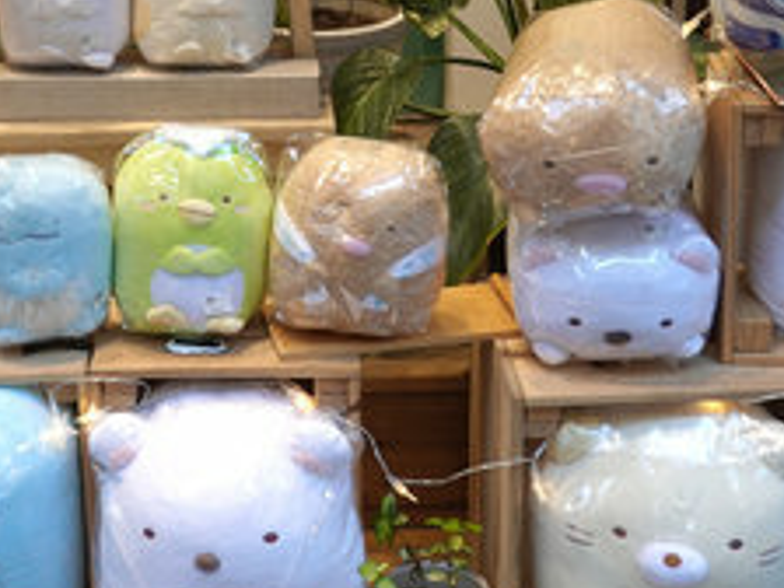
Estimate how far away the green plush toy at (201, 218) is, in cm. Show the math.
Edges: (192, 125), (192, 338)
Actual size ~ 20.7 cm
Size in pixels = 338 - 125 = 213 px
Focal length ~ 1810 px
Depth = focal length * actual size / size in pixels = 1810 * 20.7 / 213 = 175.9 cm
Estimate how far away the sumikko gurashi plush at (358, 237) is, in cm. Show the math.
Edges: (358, 137), (358, 336)
Actual size ~ 17.5 cm
Size in pixels = 336 - 137 = 199 px
Depth = focal length * actual size / size in pixels = 1810 * 17.5 / 199 = 159.2 cm
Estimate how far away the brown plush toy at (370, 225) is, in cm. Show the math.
Edges: (359, 137), (359, 337)
Actual size ~ 17.5 cm
Size in pixels = 337 - 137 = 200 px
Depth = focal length * actual size / size in pixels = 1810 * 17.5 / 200 = 158.4 cm
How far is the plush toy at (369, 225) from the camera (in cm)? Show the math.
Edges: (358, 137), (358, 336)
Actual size ~ 17.4 cm
Size in pixels = 336 - 137 = 199 px
Depth = focal length * actual size / size in pixels = 1810 * 17.4 / 199 = 158.3 cm
